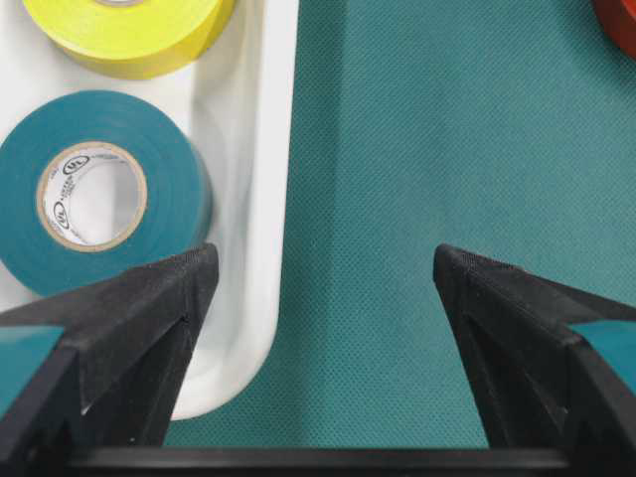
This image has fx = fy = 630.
Say whether point (199,395) is located less than 10 inches from the camera that shot this. True or false? true
What distance separates point (316,328) from point (199,395)? Tell me briefly. Around 2.1 inches, point to point.
How far is point (299,297) located from point (270,431)? Tell me briefly. Around 1.8 inches, point to point.
what is distance of point (316,328) to the camera
Tell me briefly. It's roughly 8.5 inches from the lens.
Check whether the distance from the camera to point (299,297) exceeds 20 inches. True or false? false
